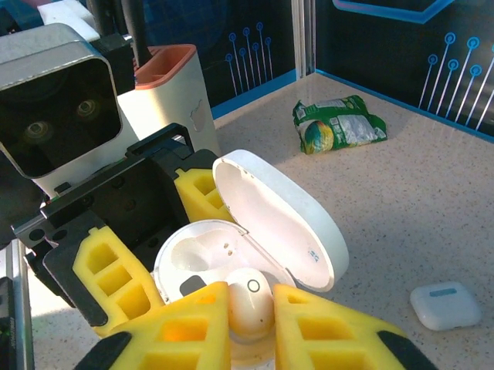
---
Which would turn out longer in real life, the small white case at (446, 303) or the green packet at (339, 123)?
the green packet
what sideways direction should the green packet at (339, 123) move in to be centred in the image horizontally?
left
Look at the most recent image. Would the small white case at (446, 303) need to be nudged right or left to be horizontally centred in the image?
left
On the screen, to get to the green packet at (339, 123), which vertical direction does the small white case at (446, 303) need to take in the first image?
up
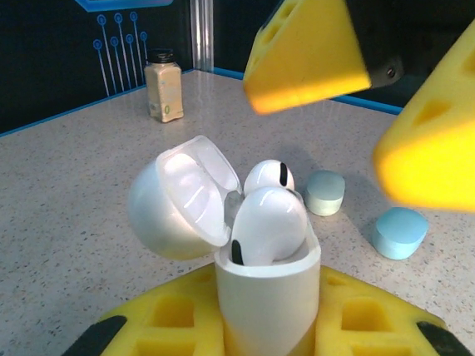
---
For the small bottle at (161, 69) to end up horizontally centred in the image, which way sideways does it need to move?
right
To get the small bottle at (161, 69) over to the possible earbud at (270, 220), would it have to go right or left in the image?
right
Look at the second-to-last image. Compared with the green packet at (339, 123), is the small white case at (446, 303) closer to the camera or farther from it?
closer
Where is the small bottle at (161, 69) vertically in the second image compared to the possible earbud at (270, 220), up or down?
up
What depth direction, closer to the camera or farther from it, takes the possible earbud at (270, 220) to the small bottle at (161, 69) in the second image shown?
farther
